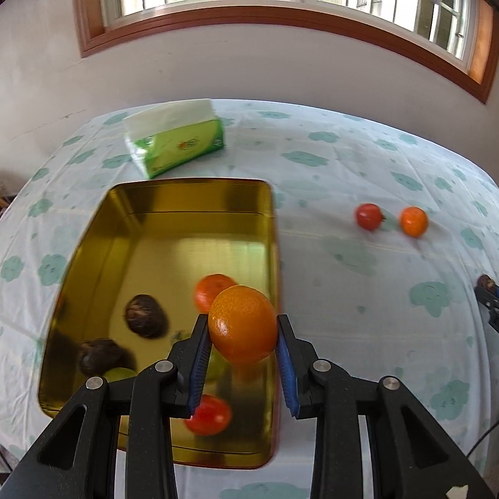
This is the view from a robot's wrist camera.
<question>Would a sticker reading 'bigger of the pair' be misplaced if it went on the green tissue pack seen at x=164, y=136 rather than the orange seen at x=241, y=316?</question>
<answer>no</answer>
<question>If the orange seen at x=241, y=316 and the green tissue pack seen at x=164, y=136 were moved into a crowded drawer, which would need the larger clear patch, the orange seen at x=241, y=316 or the green tissue pack seen at x=164, y=136?</question>
<answer>the green tissue pack</answer>
<question>Is this statement true or false: the green tissue pack seen at x=164, y=136 is not to the left of the orange seen at x=241, y=316?</question>
<answer>false</answer>
<question>Reading the image line by line, starting at the top like a page of text, which of the green tissue pack seen at x=164, y=136 or the orange seen at x=241, y=316 comes earlier?</question>
<answer>the green tissue pack</answer>
<question>Of the green tissue pack seen at x=164, y=136 and the orange seen at x=241, y=316, how many sit further right in the photo than the orange seen at x=241, y=316: none or one?</question>
<answer>none</answer>
<question>Suppose the photo is turned upside down. Does the green tissue pack seen at x=164, y=136 end up nearer the bottom than the orange seen at x=241, y=316?</question>
<answer>yes</answer>
